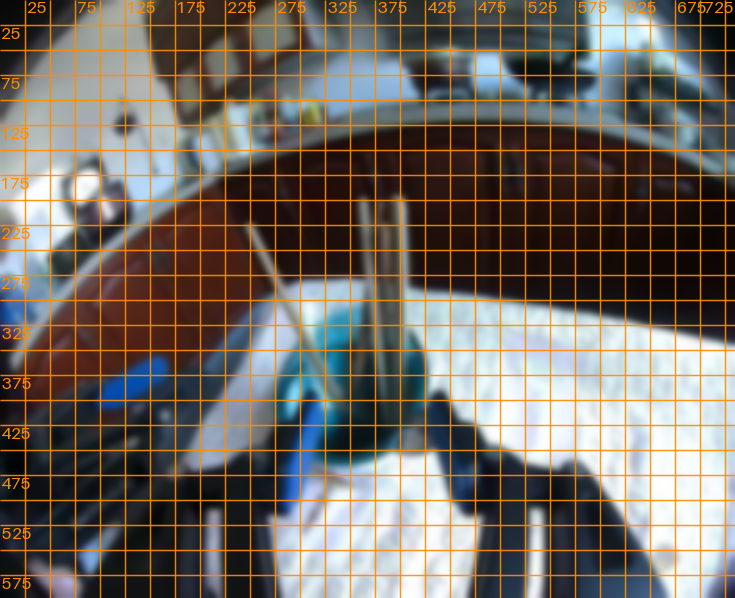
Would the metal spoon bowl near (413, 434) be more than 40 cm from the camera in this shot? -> No.
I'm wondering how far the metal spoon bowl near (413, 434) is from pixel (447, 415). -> 6.7 cm.
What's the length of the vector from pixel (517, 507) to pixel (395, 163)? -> 89.3 cm.
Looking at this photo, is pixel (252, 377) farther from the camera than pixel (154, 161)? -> No.
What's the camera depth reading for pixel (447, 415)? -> 10.2 cm.
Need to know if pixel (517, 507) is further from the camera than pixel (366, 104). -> No.
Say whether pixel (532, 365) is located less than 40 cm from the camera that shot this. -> Yes.
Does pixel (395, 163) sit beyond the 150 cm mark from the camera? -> No.
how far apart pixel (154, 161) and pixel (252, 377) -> 165.7 cm.
